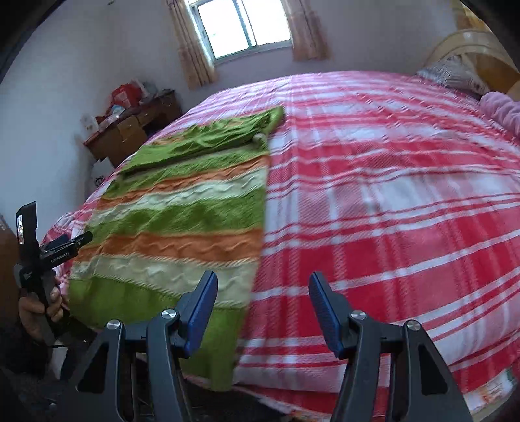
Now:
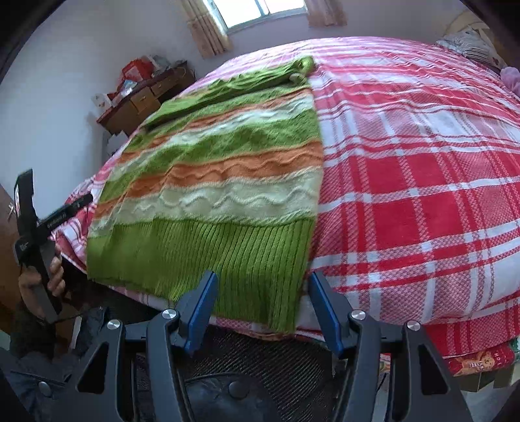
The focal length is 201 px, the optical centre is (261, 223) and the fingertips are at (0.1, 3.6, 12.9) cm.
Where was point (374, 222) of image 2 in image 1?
[297, 312]
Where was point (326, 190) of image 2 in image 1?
[260, 280]
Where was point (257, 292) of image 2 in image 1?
[201, 359]
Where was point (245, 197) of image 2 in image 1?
[194, 279]
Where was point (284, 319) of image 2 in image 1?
[221, 380]
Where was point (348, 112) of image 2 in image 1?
[295, 193]
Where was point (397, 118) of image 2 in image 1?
[345, 196]
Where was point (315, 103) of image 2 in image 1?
[269, 175]
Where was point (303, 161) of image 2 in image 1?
[243, 250]
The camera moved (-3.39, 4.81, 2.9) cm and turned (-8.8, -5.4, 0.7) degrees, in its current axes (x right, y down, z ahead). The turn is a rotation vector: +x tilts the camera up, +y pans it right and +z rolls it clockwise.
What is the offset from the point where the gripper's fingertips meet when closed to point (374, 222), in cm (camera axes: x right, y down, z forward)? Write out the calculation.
In image 1: (297, 312)
Lens distortion: too large to triangulate
Estimated depth ~ 11.9 cm
Right of the camera ~ 7.5 cm
Down from the camera ~ -0.1 cm
Offset = (right, down, depth) - fingertips = (7.5, -0.1, 11.9) - (0.1, 3.6, 12.9) = (7.4, -3.7, -1.0) cm
Between the fingers? no
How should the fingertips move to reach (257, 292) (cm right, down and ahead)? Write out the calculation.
In image 1: (201, 359)
Lens distortion: too large to triangulate
Estimated depth ~ 13.4 cm
Right of the camera ~ -0.3 cm
Down from the camera ~ 4.9 cm
Offset = (right, down, depth) - fingertips = (-0.3, 4.9, 13.4) - (0.1, 3.6, 12.9) = (-0.4, 1.3, 0.5) cm
Between the fingers? maybe
